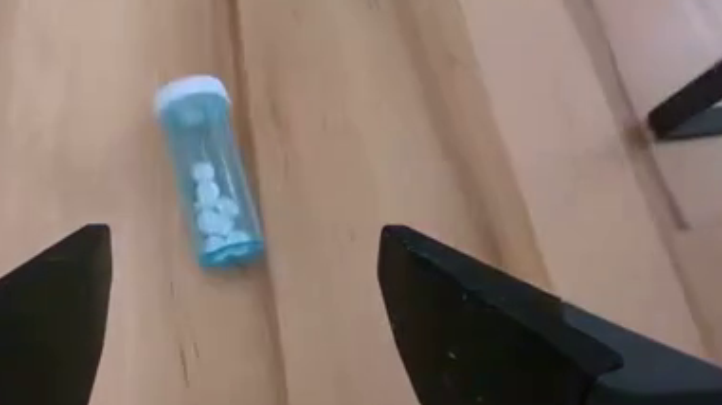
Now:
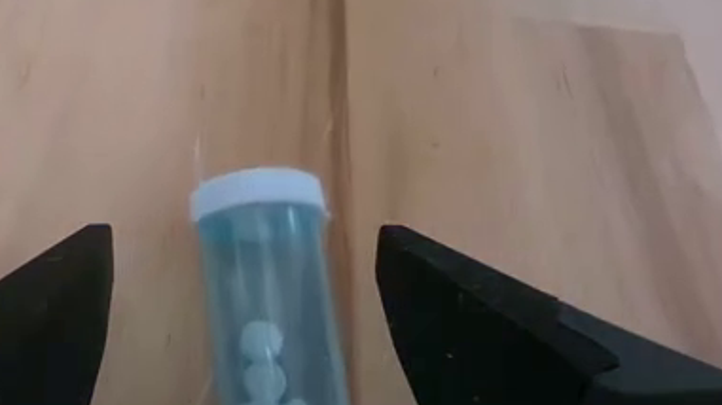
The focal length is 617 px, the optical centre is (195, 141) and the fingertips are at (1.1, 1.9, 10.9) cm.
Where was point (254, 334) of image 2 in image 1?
[198, 169]
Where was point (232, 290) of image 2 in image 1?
[184, 150]
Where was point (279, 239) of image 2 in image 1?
[207, 119]
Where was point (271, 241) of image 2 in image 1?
[203, 121]
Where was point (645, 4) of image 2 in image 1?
out of view
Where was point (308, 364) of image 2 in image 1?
[230, 180]
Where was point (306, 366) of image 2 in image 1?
[229, 181]
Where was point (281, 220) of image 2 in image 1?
[206, 107]
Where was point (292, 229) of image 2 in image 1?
[212, 112]
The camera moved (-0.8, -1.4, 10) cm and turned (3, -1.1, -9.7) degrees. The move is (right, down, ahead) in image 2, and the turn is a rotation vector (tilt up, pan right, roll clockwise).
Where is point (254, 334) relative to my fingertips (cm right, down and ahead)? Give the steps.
In image 1: (198, 169)
Lens distortion: small
With the camera's turn undone = (198, 169) rotated by (-3, 1.1, 9.7) degrees = (202, 202)
Parallax in y = 202 - 334 = -132 px
Pixels from centre = 202 - 141 = 61 px
Depth = (focal length * move down - pixels from centre * move ahead) / parallax = (617 * (-1.4) - 61 * 10) / (-132) = (-863.8 - 610) / (-132) = -1473.8 / (-132) = 11.2 cm
Right of the camera = (x - centre x) * depth / focal length = (254 - 195) * 11.2 / 617 = 1.1 cm
Down from the camera = (y - centre y) * depth / focal length = (334 - 141) * 11.2 / 617 = 3.5 cm
Offset = (right, down, depth) - fingertips = (1.1, 3.5, 11.2) - (1.1, 1.9, 10.9) = (0.0, 1.6, 0.3) cm
Between the fingers? maybe
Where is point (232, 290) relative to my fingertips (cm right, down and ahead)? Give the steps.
In image 1: (184, 150)
Lens distortion: small
With the camera's turn undone = (184, 150) rotated by (-3, 1.1, 9.7) degrees = (192, 181)
Parallax in y = 181 - 290 = -109 px
Pixels from centre = 181 - 141 = 40 px
Depth = (focal length * move down - pixels from centre * move ahead) / parallax = (617 * (-1.4) - 40 * 10) / (-109) = (-863.8 - 400) / (-109) = -1263.8 / (-109) = 11.6 cm
Right of the camera = (x - centre x) * depth / focal length = (232 - 195) * 11.6 / 617 = 0.7 cm
Down from the camera = (y - centre y) * depth / focal length = (290 - 141) * 11.6 / 617 = 2.8 cm
Offset = (right, down, depth) - fingertips = (0.7, 2.8, 11.6) - (1.1, 1.9, 10.9) = (-0.4, 0.9, 0.7) cm
Between the fingers? maybe
